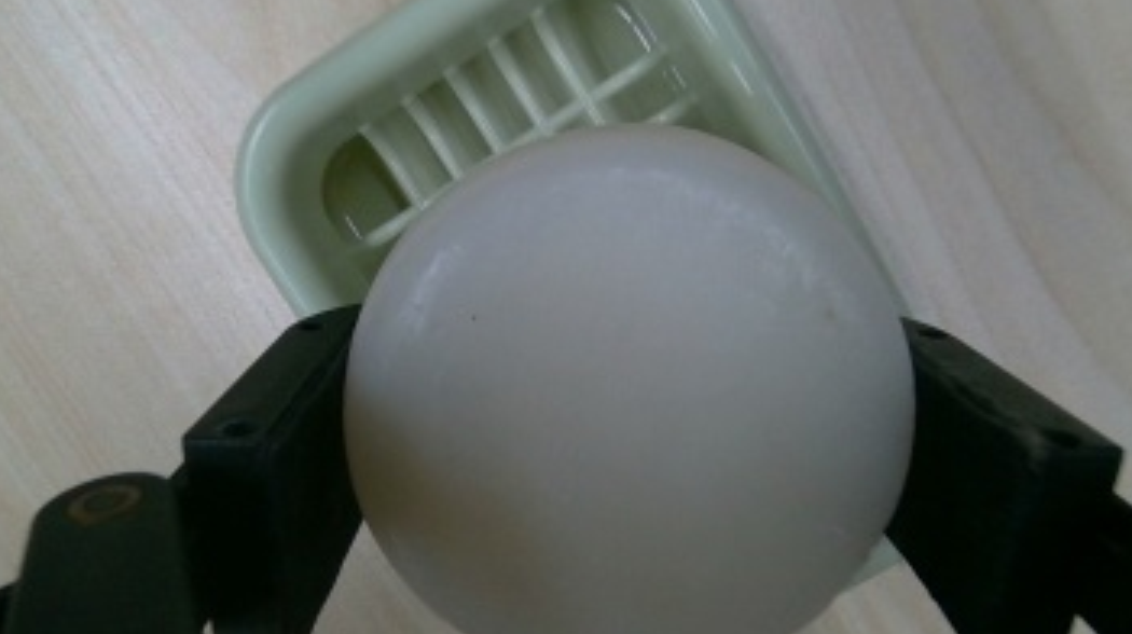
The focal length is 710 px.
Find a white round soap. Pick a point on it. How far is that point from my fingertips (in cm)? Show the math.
Where the fingertips would meet: at (594, 338), depth ≈ 11.2 cm
White round soap: at (629, 386), depth ≈ 7.2 cm
Ahead = object depth - fingertip depth = 7.2 - 11.2 = -4.0 cm
Right of the fingertips ≈ 0.0 cm
Down from the fingertips ≈ 0.3 cm
Straight-line distance = sqrt(ahead^2 + right^2 + down^2) = sqrt((-4.0)^2 + 0.0^2 + 0.3^2) = 4.0 cm
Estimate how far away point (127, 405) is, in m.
0.151
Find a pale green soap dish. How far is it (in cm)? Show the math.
Location: (580, 30)
Edge pixels: (247, 135), (770, 68)
Span in pixels = sqrt((770 - 247)^2 + (135 - 68)^2) = 527 px
Real span ≈ 8.1 cm
Depth = focal length * real span / span in pixels = 710 * 8.1 / 527 = 10.9 cm
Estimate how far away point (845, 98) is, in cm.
13.7
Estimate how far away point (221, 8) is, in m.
0.138
